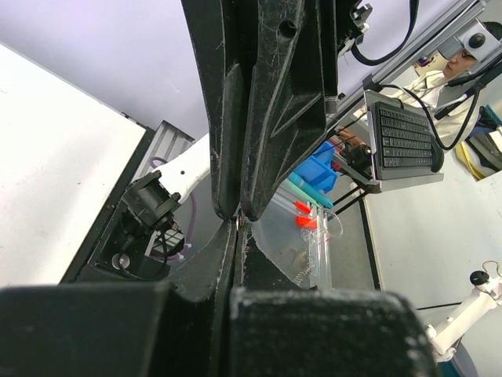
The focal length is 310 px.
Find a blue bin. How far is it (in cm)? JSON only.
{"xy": [316, 172], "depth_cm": 103.4}
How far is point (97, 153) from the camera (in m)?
0.621
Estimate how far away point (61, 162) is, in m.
0.566
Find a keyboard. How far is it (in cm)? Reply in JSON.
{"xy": [403, 156], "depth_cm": 64.1}
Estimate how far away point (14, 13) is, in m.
0.613
